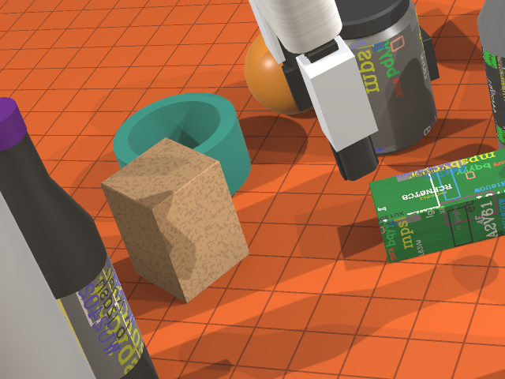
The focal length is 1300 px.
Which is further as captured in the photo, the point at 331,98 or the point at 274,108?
the point at 274,108

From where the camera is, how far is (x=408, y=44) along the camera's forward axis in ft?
3.13

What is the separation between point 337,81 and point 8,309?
242mm

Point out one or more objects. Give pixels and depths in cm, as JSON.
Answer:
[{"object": "box", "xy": [176, 218], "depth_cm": 88.6}]

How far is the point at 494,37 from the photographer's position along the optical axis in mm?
887

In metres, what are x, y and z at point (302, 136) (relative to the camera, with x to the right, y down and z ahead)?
(0.041, -0.043, 1.051)

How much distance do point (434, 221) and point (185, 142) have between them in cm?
26.9

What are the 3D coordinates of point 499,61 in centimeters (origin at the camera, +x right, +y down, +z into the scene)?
(17.0, -8.8, 89.8)

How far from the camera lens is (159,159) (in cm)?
91.6

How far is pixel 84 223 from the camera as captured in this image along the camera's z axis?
0.77 m

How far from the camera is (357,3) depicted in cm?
95.1

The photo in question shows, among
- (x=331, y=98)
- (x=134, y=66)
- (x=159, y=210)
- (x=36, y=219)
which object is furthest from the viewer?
(x=134, y=66)

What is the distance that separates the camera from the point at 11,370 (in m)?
0.54

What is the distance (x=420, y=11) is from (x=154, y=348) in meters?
0.44

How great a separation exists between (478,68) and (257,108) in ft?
0.61

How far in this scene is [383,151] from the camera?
992mm

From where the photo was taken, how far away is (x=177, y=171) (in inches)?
35.36

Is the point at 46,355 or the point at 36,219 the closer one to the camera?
the point at 46,355
